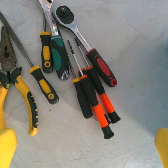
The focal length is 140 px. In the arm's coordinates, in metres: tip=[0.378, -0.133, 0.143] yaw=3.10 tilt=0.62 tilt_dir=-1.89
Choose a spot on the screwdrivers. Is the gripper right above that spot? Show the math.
Screwdrivers: at (92, 97)
Where the gripper would land: (70, 117)
Gap right in the picture ≈ 0.029 m
Gap up in the picture ≈ 0.029 m
Picture right, in the arm's axes = (cos(yaw), sin(yaw)) = (cos(3.10), sin(3.10)) = (-0.999, 0.042)
Picture up, in the arm's axes = (-sin(yaw), cos(yaw)) = (-0.042, -0.999)
Move = gap right * picture right + gap up * picture up = 0.029 * (-0.999, 0.042) + 0.029 * (-0.042, -0.999) = (-0.030, -0.028) m
New position = tip + move = (0.378, -0.133) + (-0.030, -0.028) = (0.348, -0.161) m
Length of the move = sqrt((-0.030)^2 + (-0.028)^2) = 0.041 m
Lined up (within 0.02 m)? 0.041 >= 0.02, so no
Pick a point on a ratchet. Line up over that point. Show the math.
Ratchet: at (66, 14)
Where the gripper would land: (70, 117)
Gap right in the picture ≈ -0.009 m
Gap up in the picture ≈ 0.154 m
Picture right, in the arm's axes = (cos(yaw), sin(yaw)) = (cos(3.10), sin(3.10)) = (-0.999, 0.042)
Picture up, in the arm's axes = (-sin(yaw), cos(yaw)) = (-0.042, -0.999)
Move = gap right * picture right + gap up * picture up = -0.009 * (-0.999, 0.042) + 0.154 * (-0.042, -0.999) = (0.003, -0.154) m
New position = tip + move = (0.378, -0.133) + (0.003, -0.154) = (0.381, -0.287) m
Length of the move = sqrt(0.003^2 + (-0.154)^2) = 0.154 m
Lined up before the move (within 0.02 m)? 0.154 >= 0.02, so no
